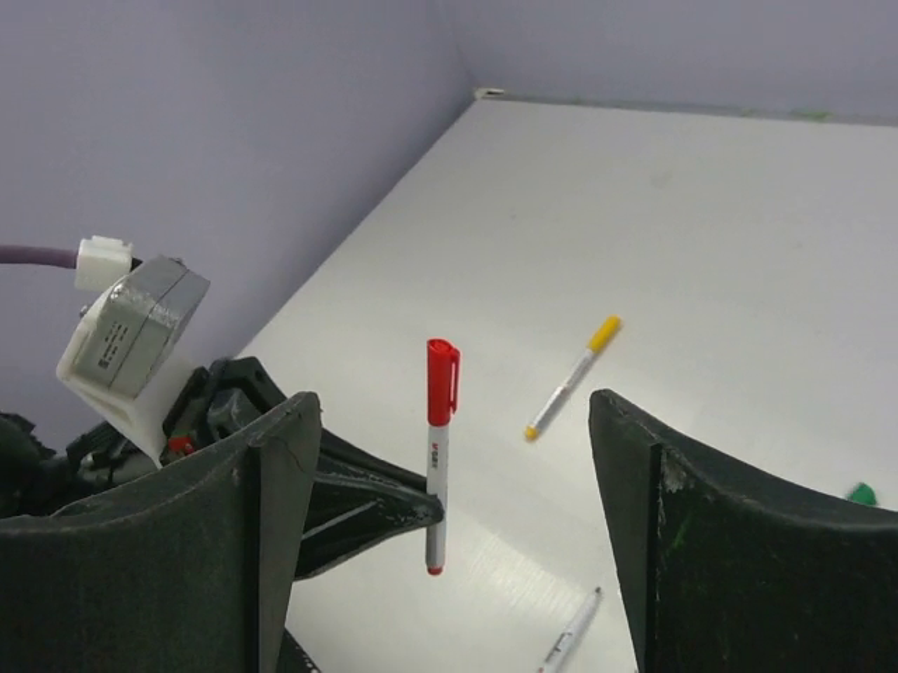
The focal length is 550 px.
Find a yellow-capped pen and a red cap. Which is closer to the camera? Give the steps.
Yellow-capped pen: pixel (575, 373), depth ≈ 50.0 cm
Red cap: pixel (442, 379), depth ≈ 23.5 cm
Comparison: 23.5 < 50.0
Answer: red cap
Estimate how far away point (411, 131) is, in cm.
85.0
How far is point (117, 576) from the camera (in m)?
0.061
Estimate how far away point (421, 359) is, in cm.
59.2
